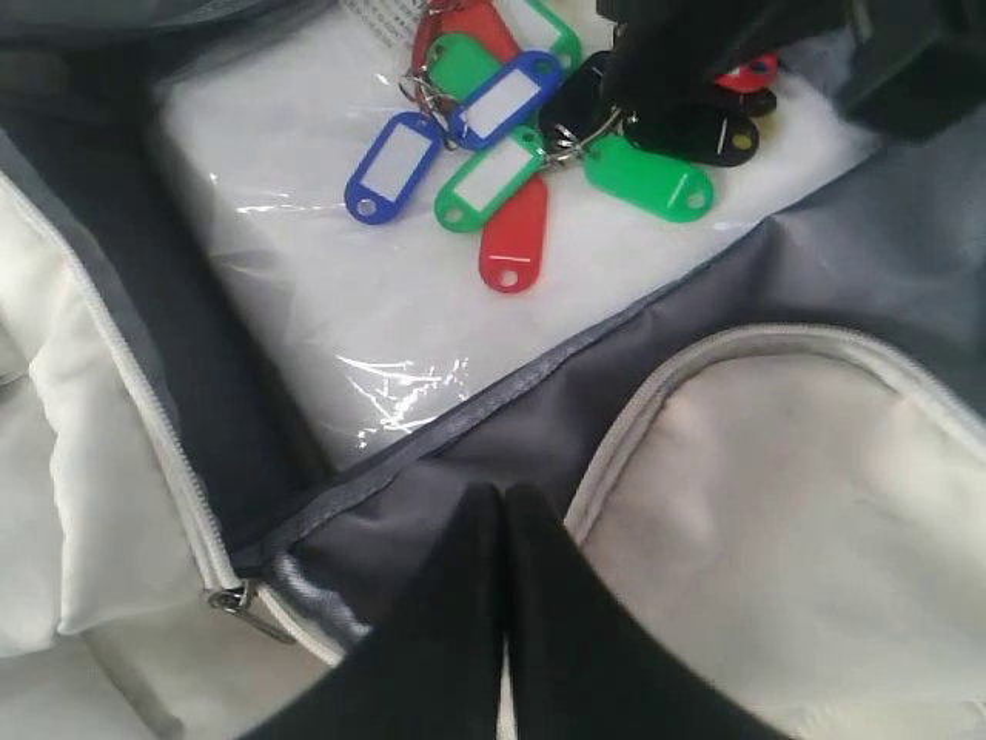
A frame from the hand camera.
Edge to edge, how wide is the green tag near [666, 185], in m?
0.018
Tell me how long the green tag near [666, 185] is, end to end. Give it in m.
0.045
which one is more distant the green tag near [666, 185] or the bag near [751, 440]
green tag
